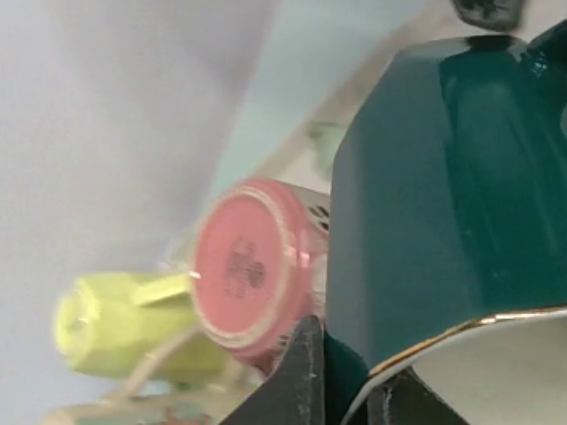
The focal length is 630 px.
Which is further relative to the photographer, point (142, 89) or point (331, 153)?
point (142, 89)

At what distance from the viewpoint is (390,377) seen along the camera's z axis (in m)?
0.102

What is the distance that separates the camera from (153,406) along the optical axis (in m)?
0.389

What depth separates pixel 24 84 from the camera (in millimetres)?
433

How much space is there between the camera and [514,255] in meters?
0.096

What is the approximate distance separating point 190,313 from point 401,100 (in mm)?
330

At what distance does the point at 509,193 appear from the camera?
10.7 centimetres

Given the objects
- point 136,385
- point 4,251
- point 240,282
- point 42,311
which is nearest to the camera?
point 240,282

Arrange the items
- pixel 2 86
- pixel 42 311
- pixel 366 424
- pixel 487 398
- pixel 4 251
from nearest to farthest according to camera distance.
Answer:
pixel 366 424 → pixel 487 398 → pixel 2 86 → pixel 4 251 → pixel 42 311

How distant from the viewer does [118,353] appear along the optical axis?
1.395ft

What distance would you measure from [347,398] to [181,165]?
44.1 centimetres

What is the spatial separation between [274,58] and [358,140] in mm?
378

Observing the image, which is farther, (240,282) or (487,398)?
(240,282)

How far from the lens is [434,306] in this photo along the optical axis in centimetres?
9.7

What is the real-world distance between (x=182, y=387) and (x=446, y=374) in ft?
1.046

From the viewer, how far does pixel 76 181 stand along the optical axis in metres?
0.479

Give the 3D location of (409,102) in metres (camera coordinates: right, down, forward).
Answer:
(0.029, -0.025, 0.142)

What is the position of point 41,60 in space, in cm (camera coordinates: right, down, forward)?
(-15.4, -9.7, 43.3)

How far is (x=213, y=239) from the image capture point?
31.9 cm

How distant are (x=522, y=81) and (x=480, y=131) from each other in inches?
0.78

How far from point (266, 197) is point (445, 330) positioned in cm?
20.2

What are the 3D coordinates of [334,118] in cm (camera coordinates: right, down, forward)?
(3.6, -6.5, 44.0)

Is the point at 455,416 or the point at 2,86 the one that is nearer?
the point at 455,416
